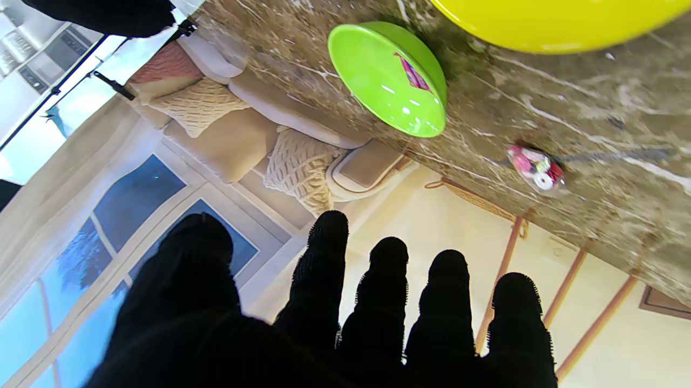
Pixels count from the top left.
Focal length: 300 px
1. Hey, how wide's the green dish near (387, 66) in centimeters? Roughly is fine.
13
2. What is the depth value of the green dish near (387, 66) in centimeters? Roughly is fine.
31
